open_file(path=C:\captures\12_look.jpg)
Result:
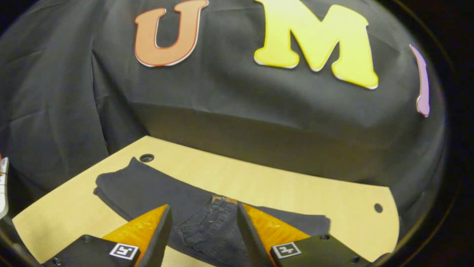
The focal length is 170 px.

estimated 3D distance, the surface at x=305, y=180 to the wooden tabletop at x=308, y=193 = 0.06 m
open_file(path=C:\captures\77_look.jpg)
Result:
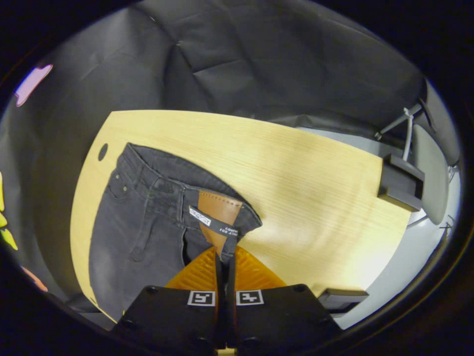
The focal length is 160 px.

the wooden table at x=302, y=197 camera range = 0.16 m
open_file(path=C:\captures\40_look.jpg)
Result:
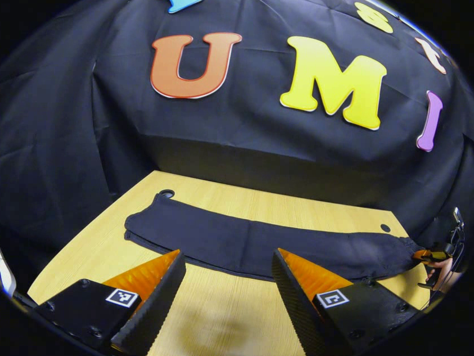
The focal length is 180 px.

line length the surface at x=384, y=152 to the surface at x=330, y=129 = 0.23 m
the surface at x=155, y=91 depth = 0.50 m
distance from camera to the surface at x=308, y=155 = 0.54 m
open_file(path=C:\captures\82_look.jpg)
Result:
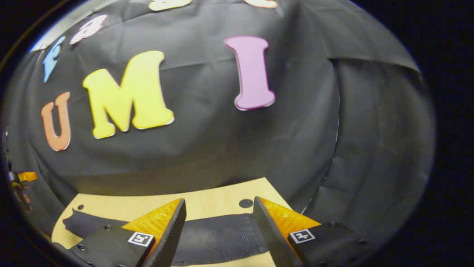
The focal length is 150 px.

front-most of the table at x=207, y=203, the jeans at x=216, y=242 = the jeans
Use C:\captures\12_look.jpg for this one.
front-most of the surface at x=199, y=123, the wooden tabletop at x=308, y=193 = the wooden tabletop at x=308, y=193
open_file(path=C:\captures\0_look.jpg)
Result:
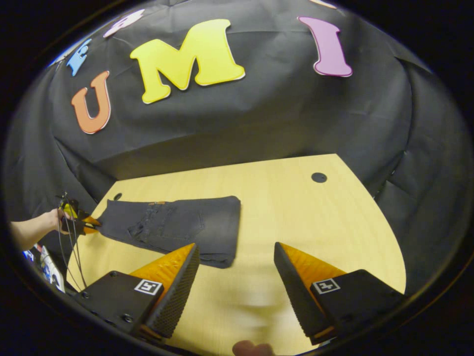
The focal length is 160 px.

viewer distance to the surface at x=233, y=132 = 0.52 m
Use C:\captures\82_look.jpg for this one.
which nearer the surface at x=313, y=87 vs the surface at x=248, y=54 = the surface at x=248, y=54
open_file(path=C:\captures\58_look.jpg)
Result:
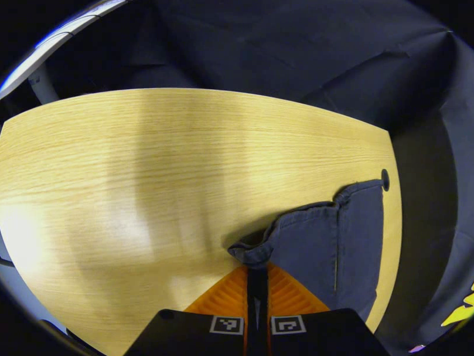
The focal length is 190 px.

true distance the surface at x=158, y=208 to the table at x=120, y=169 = 0.05 m
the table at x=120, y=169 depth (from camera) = 0.13 m
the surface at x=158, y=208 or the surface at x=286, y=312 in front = the surface at x=286, y=312
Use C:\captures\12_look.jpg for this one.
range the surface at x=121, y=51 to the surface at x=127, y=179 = 0.54 m
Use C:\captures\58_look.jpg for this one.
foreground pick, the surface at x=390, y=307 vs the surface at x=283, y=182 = the surface at x=283, y=182
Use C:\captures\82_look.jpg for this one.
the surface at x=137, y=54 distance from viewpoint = 0.38 m
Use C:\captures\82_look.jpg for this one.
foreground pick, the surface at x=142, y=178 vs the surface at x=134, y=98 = the surface at x=134, y=98
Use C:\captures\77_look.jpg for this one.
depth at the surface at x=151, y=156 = 0.23 m
